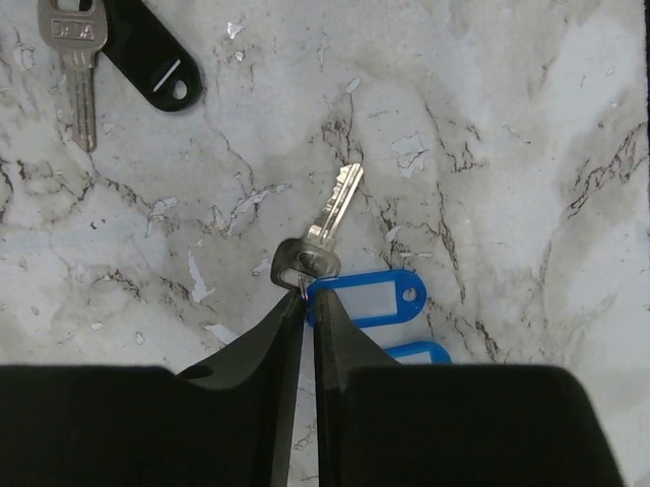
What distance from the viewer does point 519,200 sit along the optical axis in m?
0.148

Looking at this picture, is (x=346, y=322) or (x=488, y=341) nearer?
(x=346, y=322)

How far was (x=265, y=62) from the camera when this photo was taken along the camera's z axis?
137mm

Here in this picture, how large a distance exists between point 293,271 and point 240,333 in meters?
0.033

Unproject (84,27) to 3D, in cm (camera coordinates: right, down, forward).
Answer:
(-8.1, -7.4, 13.1)

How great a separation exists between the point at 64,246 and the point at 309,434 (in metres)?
0.138

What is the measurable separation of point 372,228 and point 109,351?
114 millimetres

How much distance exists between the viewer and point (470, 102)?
0.463 ft

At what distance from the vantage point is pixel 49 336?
0.155m

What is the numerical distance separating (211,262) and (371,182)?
2.63 inches

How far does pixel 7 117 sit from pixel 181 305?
0.090 m

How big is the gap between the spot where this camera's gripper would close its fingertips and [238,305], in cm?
2.9

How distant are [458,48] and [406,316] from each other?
0.099m

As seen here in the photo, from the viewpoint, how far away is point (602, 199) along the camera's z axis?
149 mm

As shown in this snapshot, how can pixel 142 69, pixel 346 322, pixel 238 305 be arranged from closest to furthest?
pixel 346 322, pixel 142 69, pixel 238 305

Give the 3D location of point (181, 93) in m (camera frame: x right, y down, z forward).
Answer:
(-0.051, -0.053, 0.136)

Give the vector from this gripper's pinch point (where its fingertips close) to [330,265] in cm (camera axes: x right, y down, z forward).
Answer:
(0.8, -1.2, 0.2)

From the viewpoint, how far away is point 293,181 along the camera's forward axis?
0.145m

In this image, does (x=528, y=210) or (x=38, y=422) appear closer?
(x=38, y=422)

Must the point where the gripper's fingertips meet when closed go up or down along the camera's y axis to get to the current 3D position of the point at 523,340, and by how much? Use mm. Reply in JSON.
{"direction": "down", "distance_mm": 18}

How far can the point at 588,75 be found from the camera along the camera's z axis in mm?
140

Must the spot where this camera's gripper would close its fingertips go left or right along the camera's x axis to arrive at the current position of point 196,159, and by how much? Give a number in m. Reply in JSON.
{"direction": "left", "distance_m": 0.040}

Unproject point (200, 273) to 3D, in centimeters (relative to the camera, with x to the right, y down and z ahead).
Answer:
(-4.9, 0.9, 15.1)

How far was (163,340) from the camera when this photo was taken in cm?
15.6

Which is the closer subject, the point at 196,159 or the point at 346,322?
the point at 346,322

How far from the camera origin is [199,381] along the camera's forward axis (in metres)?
0.035

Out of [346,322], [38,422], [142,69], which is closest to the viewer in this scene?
[38,422]
